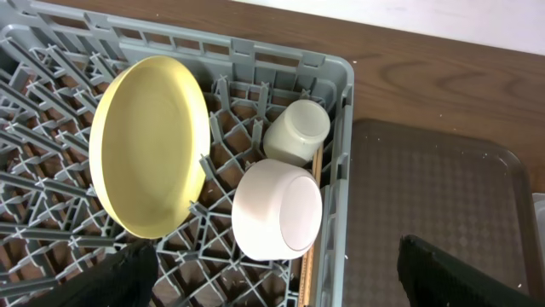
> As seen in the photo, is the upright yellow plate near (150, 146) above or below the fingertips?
above
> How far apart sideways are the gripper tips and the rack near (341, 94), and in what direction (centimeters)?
8.8 centimeters to the right
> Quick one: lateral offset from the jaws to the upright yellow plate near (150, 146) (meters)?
0.131 meters to the left
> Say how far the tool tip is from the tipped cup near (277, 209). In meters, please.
roughly 0.177 meters
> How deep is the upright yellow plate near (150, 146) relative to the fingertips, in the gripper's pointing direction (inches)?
roughly 7.7 inches
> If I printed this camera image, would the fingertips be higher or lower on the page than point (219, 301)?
higher
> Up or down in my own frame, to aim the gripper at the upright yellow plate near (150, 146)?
down
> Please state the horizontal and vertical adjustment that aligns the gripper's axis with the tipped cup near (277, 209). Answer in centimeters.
0.3 centimeters to the right / 9.5 centimeters down
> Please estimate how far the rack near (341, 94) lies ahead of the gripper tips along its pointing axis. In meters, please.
roughly 0.290 meters
